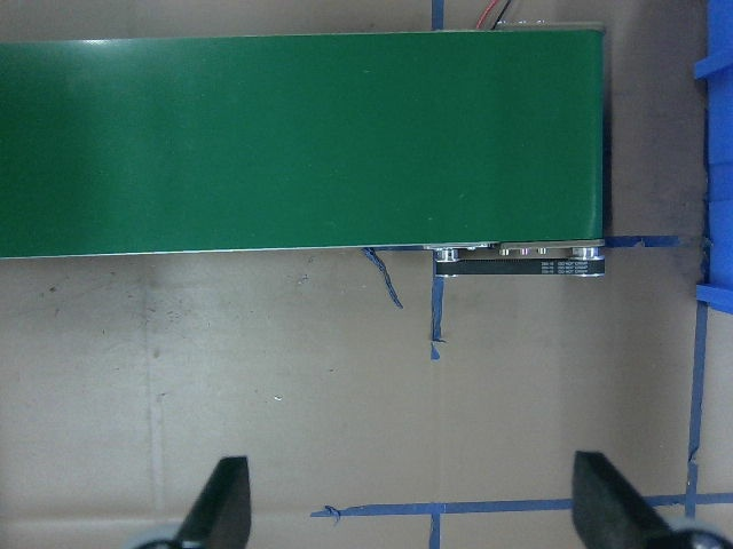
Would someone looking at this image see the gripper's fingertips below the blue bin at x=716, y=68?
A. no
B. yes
B. yes

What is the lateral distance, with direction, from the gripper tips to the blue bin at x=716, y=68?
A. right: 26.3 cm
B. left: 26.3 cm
A. right: 26.3 cm

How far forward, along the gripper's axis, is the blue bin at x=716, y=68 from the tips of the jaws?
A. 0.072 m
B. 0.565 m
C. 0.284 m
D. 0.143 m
C. 0.284 m

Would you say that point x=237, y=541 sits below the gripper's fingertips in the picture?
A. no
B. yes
B. yes

